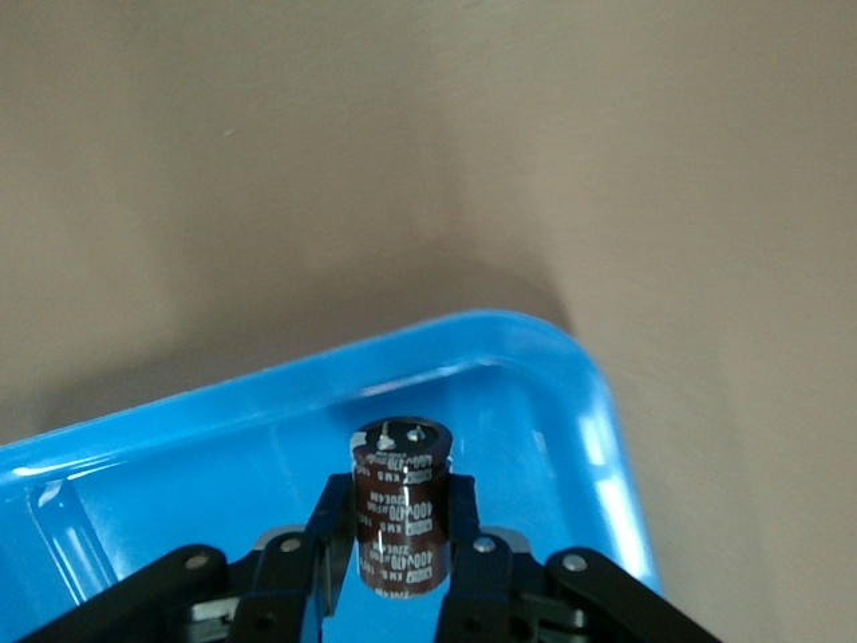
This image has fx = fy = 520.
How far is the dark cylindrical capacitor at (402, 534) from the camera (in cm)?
15.0
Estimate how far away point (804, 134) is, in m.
0.156
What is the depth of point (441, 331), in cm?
14.9
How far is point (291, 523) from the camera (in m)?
0.205
